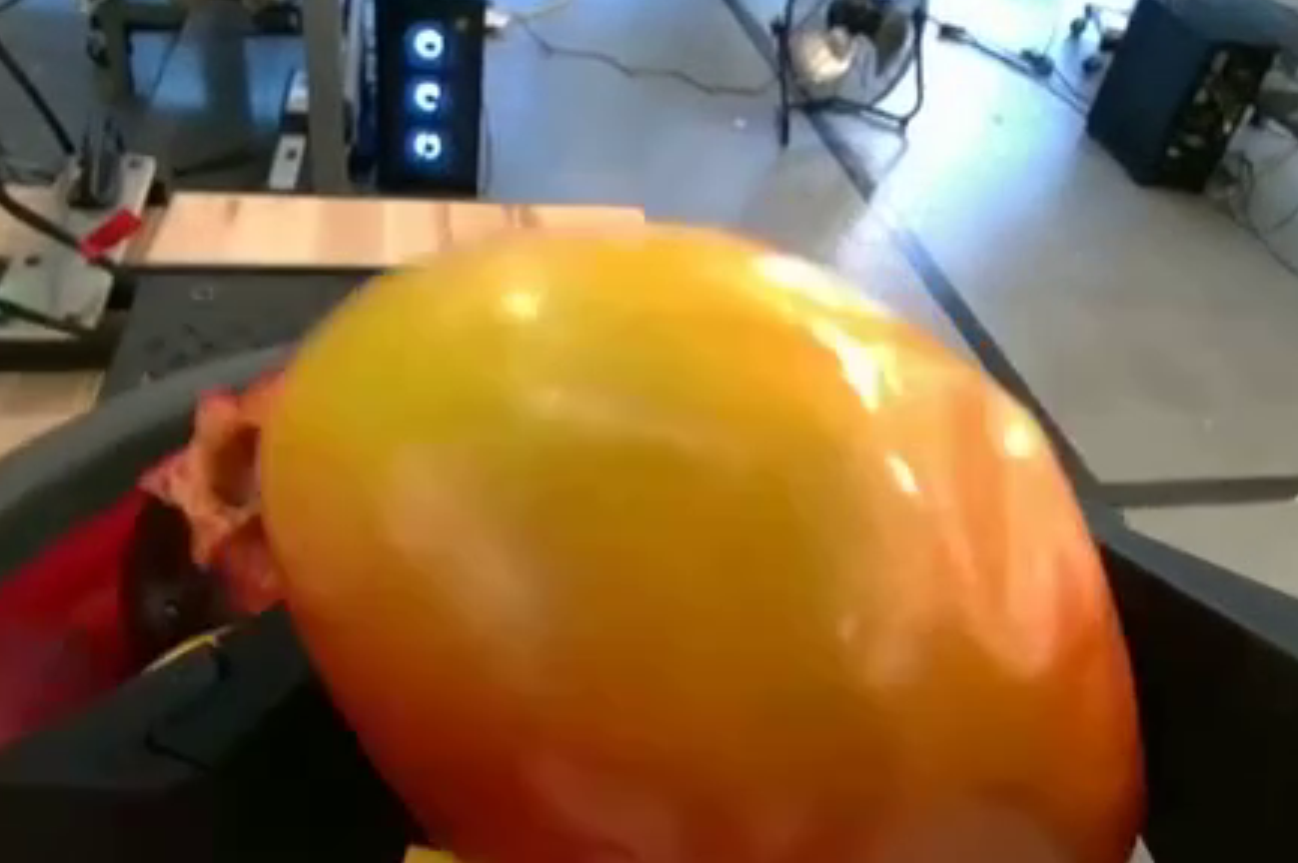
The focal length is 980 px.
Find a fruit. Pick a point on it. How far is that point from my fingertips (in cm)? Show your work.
Where the fingertips would meet: at (780, 566), depth ≈ 10.9 cm
Fruit: at (702, 603), depth ≈ 6.5 cm
Ahead = object depth - fingertip depth = 6.5 - 10.9 = -4.4 cm
Right of the fingertips ≈ -0.9 cm
Down from the fingertips ≈ -0.5 cm
Total distance = sqrt(ahead^2 + right^2 + down^2) = sqrt((-4.4)^2 + (-0.9)^2 + (-0.5)^2) = 4.5 cm
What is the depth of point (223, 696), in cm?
6.6
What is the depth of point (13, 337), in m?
0.48
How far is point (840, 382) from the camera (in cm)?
7.1
